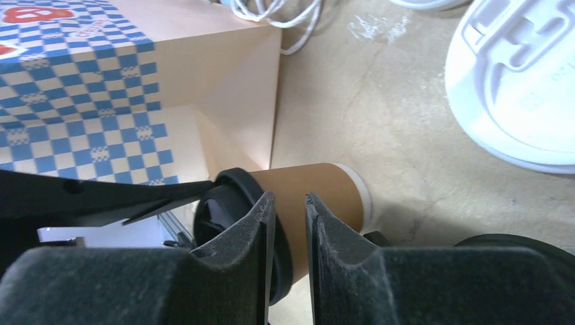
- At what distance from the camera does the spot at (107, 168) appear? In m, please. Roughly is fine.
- 0.24 metres.
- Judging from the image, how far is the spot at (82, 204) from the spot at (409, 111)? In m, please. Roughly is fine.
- 0.18 metres.
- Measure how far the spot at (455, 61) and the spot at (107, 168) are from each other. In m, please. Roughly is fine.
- 0.25 metres.
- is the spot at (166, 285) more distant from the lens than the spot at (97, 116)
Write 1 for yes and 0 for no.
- 0
